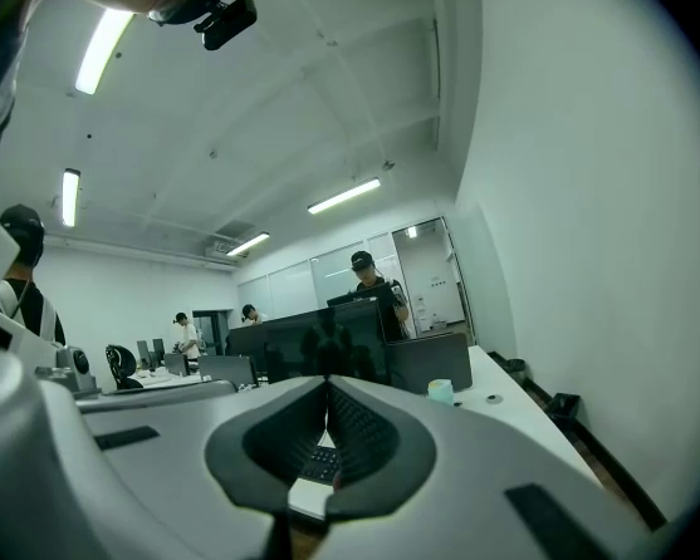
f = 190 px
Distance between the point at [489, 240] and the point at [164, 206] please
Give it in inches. About 192.9 inches.
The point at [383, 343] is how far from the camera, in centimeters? About 69.4 centimeters.
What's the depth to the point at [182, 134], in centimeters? About 141.8 centimeters.
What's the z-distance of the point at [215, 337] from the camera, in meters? About 3.955 meters.
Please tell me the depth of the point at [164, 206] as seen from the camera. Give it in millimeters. About 2303 millimeters.
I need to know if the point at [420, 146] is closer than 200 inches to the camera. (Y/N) Y.
